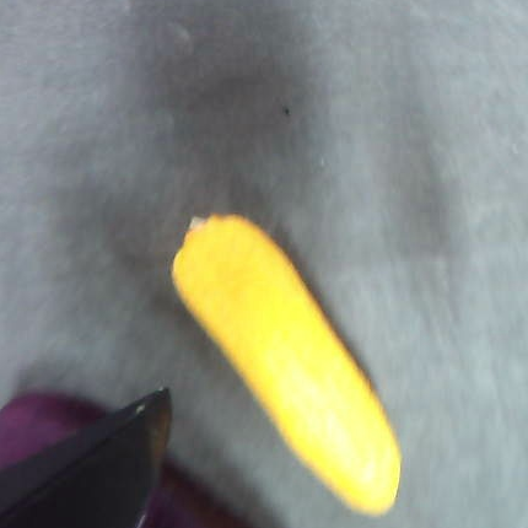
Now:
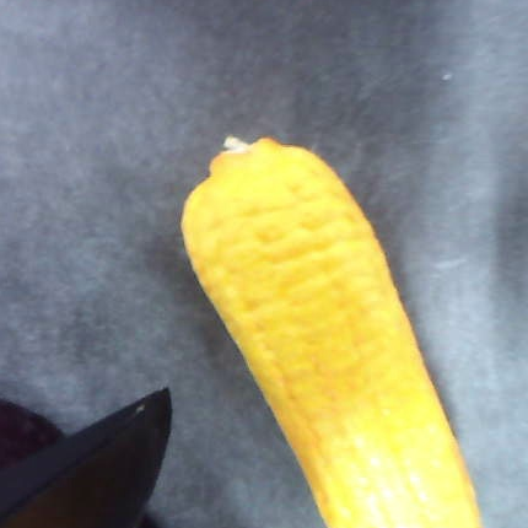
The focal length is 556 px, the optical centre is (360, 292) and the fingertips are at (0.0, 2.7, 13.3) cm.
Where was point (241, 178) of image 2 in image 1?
[206, 245]
